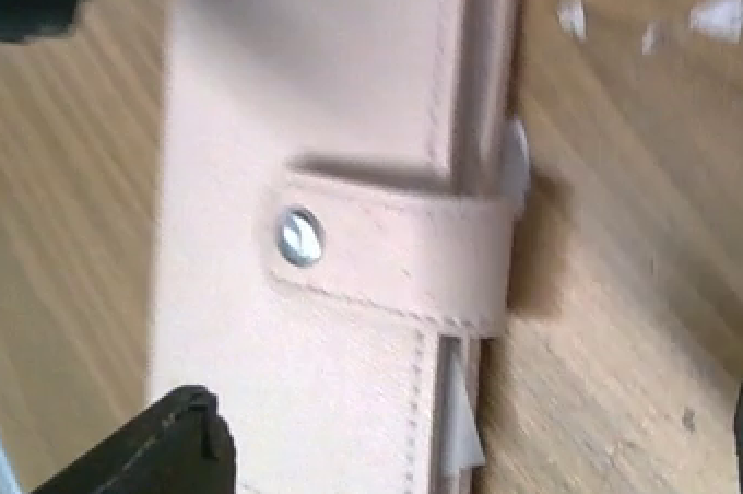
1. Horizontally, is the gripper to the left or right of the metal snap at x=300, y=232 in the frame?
right
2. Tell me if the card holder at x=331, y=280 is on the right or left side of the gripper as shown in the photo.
left
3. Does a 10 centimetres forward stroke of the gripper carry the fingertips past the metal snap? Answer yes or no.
Yes.
